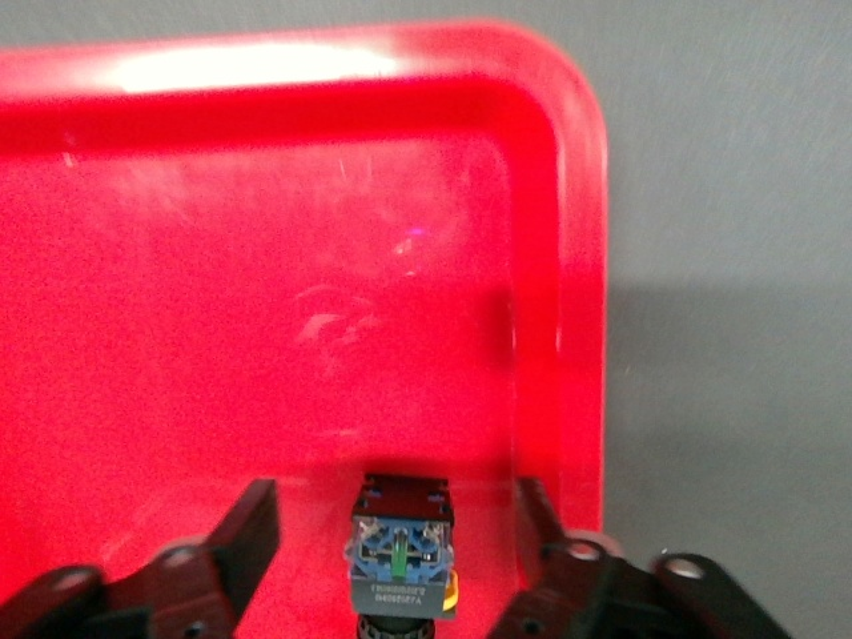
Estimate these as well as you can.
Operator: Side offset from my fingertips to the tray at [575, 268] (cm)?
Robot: 5.4 cm to the right
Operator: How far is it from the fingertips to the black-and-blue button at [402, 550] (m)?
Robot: 0.016 m
